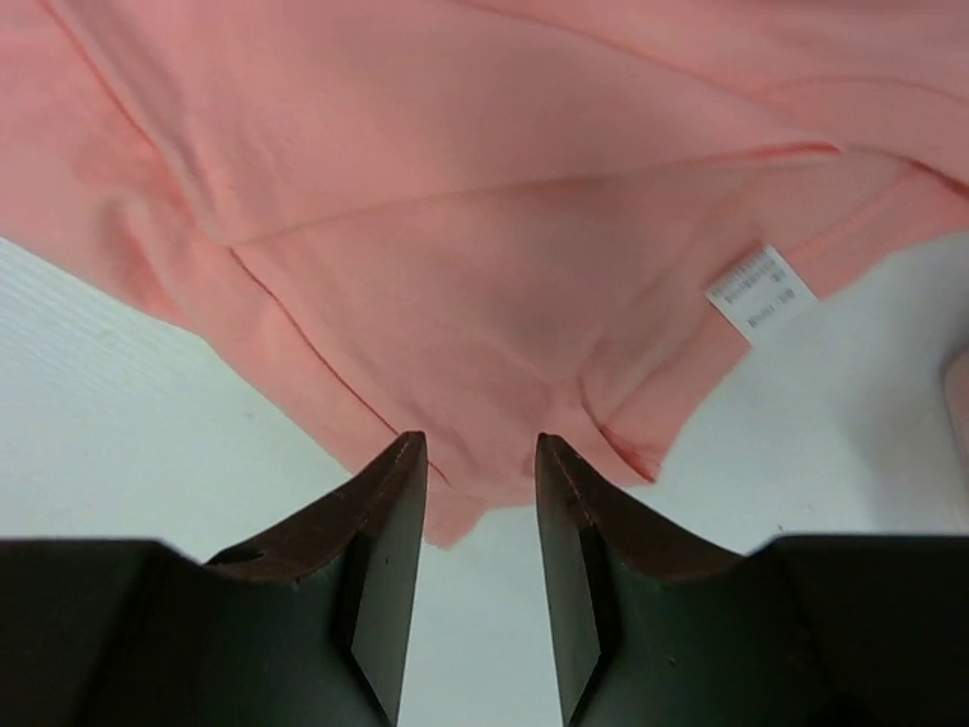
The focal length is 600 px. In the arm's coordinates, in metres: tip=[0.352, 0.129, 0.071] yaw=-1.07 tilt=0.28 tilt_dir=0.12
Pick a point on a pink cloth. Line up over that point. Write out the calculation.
Pink cloth: at (451, 220)
Going straight down, the gripper lands at: (460, 311)
Error right in the picture ≈ -0.002 m
Error up in the picture ≈ 0.033 m
Picture right, in the arm's axes = (cos(yaw), sin(yaw)) = (cos(-1.07), sin(-1.07)) = (0.480, -0.877)
Picture up, in the arm's axes = (-sin(yaw), cos(yaw)) = (0.877, 0.480)
Move = error right × picture right + error up × picture up = -0.002 × (0.480, -0.877) + 0.033 × (0.877, 0.480) = (0.028, 0.018) m
New position = tip + move = (0.352, 0.129) + (0.028, 0.018) = (0.380, 0.147) m
Distance to move = √(0.028² + 0.018²) = 0.033 m
Lined up before the move (within 0.02 m)? 0.033 ≥ 0.02, so no
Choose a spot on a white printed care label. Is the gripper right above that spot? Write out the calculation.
White printed care label: at (762, 294)
Going straight down, the gripper lands at: (460, 311)
Error right in the picture ≈ 0.097 m
Error up in the picture ≈ 0.011 m
Picture right, in the arm's axes = (cos(yaw), sin(yaw)) = (cos(-1.07), sin(-1.07)) = (0.480, -0.877)
Picture up, in the arm's axes = (-sin(yaw), cos(yaw)) = (0.877, 0.480)
Move = error right × picture right + error up × picture up = 0.097 × (0.480, -0.877) + 0.011 × (0.877, 0.480) = (0.056, -0.080) m
New position = tip + move = (0.352, 0.129) + (0.056, -0.080) = (0.408, 0.049) m
Distance to move = √(0.056² + (-0.080)²) = 0.098 m
Lined up (within 0.02 m)? 0.098 ≥ 0.02, so no
